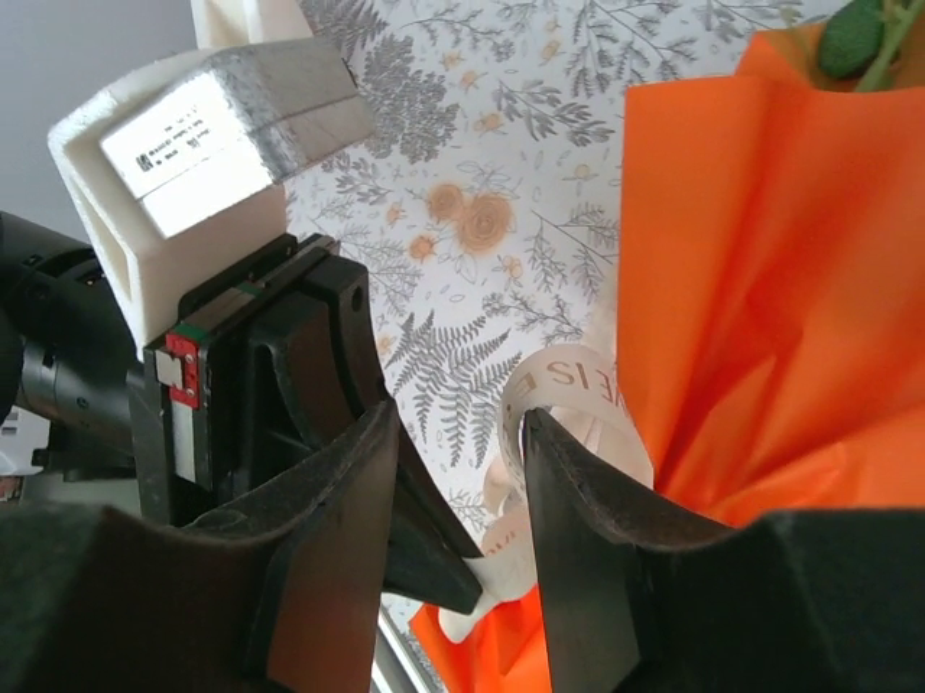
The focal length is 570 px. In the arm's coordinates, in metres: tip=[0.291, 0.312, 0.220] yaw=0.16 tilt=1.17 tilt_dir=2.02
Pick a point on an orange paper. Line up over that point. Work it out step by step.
Orange paper: pixel (772, 316)
Spot straight below the gripper: (636, 440)
Error right in the image ≈ 0.062 m
Error up in the image ≈ 0.056 m
Image right, in the arm's axes = (cos(yaw), sin(yaw)) = (cos(0.16), sin(0.16)) = (0.987, 0.159)
Image up, in the arm's axes = (-sin(yaw), cos(yaw)) = (-0.159, 0.987)
Move = error right · image right + error up · image up = 0.062 · (0.987, 0.159) + 0.056 · (-0.159, 0.987) = (0.052, 0.065) m
Goal = tip + move = (0.291, 0.312) + (0.052, 0.065) = (0.343, 0.377) m
Length of the move = √(0.052² + 0.065²) = 0.083 m
Already lined up (within 0.02 m)? 0.083 ≥ 0.02, so no
